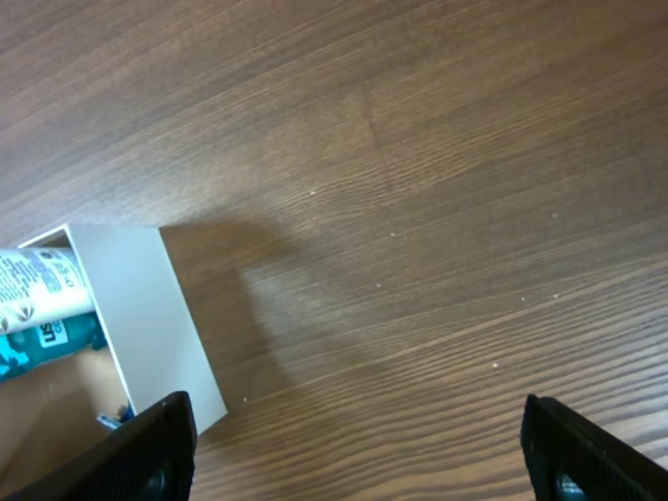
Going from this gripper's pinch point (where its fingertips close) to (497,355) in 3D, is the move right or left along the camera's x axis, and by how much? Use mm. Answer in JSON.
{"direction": "right", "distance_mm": 125}

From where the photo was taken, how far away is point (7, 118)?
1.565 ft

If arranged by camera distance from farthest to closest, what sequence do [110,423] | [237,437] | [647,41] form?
[110,423], [237,437], [647,41]

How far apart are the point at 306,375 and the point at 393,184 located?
0.18 metres

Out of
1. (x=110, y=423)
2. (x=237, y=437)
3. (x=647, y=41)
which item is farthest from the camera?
(x=110, y=423)

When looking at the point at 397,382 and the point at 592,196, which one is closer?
the point at 592,196

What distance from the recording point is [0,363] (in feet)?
1.04

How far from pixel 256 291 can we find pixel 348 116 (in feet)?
0.57

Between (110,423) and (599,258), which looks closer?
(599,258)

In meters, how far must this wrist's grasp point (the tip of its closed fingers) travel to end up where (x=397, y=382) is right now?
0.30

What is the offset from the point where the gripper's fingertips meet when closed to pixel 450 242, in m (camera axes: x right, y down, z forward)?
(0.088, -0.041, 0.270)

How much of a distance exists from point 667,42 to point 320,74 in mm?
273

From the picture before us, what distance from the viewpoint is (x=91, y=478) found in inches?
2.46

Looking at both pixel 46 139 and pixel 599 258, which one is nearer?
pixel 599 258

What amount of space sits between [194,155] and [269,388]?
0.22 metres

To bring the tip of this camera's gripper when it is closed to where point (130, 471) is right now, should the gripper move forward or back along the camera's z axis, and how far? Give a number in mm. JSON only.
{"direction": "back", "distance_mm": 24}

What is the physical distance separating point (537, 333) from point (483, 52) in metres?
0.23

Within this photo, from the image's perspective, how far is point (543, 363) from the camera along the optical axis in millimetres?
347

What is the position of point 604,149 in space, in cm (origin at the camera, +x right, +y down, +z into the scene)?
(21.0, -7.8, 33.3)

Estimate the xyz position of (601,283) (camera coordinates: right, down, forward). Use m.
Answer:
(0.209, 0.026, 0.335)

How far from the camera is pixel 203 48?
420 mm

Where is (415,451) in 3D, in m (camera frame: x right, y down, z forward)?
(0.069, 0.170, 0.376)

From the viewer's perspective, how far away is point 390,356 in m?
0.38

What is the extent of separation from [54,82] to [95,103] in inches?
2.02

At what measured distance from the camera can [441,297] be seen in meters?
0.37

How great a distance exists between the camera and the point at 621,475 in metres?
0.06

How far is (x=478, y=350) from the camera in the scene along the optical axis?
1.183 feet
